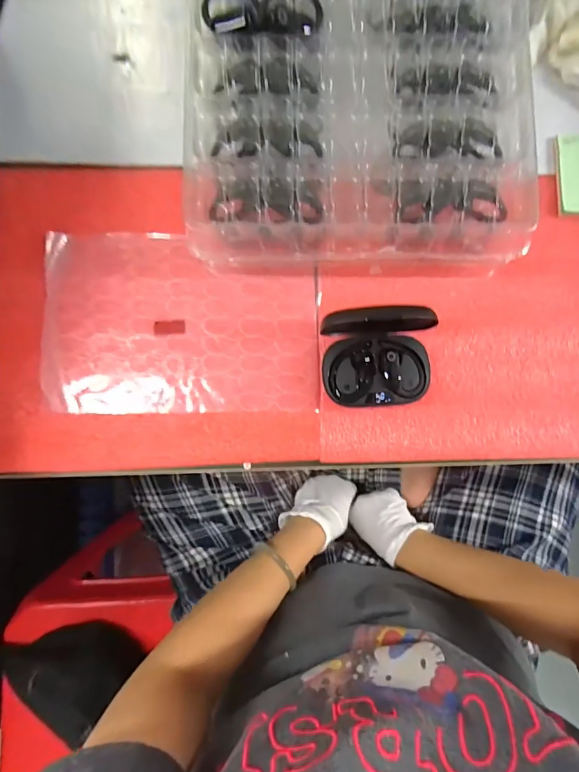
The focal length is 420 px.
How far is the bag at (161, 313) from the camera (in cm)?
36.0
